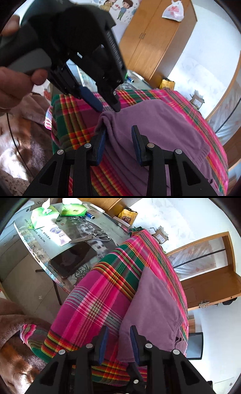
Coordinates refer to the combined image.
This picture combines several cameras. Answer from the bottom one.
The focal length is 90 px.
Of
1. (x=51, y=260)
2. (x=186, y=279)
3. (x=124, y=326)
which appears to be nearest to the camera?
(x=124, y=326)

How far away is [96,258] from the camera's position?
11.56 inches

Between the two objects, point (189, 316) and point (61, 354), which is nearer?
point (61, 354)

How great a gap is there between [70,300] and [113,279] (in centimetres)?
8.4

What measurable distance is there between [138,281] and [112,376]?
204mm

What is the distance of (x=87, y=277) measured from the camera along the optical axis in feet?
0.44

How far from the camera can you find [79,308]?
0.368 feet

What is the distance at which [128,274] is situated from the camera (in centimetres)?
19.3

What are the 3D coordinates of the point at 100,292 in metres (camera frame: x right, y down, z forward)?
(-0.030, -0.017, 0.138)

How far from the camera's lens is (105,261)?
0.16 meters

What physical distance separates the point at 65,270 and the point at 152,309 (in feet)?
0.80

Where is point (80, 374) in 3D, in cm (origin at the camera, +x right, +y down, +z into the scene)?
(-2.7, 4.9, 4.6)

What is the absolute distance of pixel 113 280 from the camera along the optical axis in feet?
0.53

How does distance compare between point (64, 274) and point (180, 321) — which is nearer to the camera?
point (64, 274)

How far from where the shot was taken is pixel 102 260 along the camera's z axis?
16.7 centimetres

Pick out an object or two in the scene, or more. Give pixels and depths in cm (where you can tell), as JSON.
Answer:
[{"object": "folded purple garment", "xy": [153, 306], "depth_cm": 19.5}, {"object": "brown blanket", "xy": [13, 333]}, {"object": "dark phone", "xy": [72, 258], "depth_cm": 22.8}]

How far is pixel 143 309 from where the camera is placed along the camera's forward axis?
16.8 centimetres

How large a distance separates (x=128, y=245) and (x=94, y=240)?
0.17 metres
